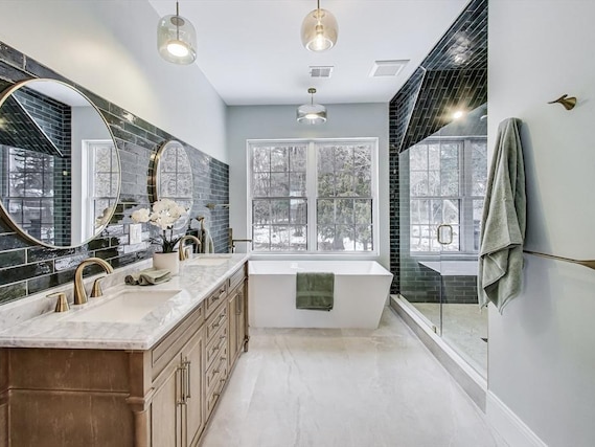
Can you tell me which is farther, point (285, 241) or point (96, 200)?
point (285, 241)

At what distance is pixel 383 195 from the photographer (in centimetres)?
427

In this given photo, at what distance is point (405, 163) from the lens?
4.03m

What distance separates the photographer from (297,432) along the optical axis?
1.86 metres

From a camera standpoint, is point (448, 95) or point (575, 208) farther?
point (448, 95)

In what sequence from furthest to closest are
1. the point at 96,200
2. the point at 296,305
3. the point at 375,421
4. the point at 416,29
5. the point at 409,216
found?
the point at 409,216 > the point at 296,305 > the point at 416,29 > the point at 375,421 > the point at 96,200

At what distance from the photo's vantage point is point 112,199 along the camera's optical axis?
69.2 inches

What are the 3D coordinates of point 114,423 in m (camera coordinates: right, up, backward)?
(-0.65, -0.71, -1.07)

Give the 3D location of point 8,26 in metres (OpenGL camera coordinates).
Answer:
(-1.11, 0.76, -1.15)

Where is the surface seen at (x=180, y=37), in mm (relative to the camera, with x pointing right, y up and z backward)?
(-681, 1079, -1750)

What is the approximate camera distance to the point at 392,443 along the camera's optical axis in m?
1.79

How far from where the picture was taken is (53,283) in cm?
136

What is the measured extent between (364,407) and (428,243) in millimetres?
2039

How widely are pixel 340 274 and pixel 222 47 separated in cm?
250

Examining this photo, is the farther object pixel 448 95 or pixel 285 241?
pixel 285 241

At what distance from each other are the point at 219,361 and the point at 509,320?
1.80m

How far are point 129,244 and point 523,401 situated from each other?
2.49 metres

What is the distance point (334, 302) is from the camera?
3.34 metres

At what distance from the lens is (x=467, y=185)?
2701mm

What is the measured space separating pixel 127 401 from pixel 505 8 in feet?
8.93

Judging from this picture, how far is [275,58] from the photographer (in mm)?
2965

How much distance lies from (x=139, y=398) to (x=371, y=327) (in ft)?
9.16

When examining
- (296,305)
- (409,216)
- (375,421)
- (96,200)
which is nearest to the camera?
(96,200)
